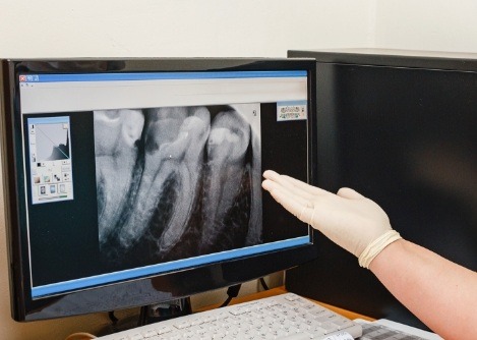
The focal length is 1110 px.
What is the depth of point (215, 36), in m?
1.658
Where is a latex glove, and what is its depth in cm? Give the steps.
Location: (336, 215)
Endpoints: (263, 176), (391, 242)
Size in the image = sqrt((391 - 263)^2 + (242 - 176)^2) = 144 px
Actual size: about 17.5 cm
Depth = focal length * actual size / size in the image = 1110 * 17.5 / 144 = 134.9 cm
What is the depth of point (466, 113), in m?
1.451
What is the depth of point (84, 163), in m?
1.327
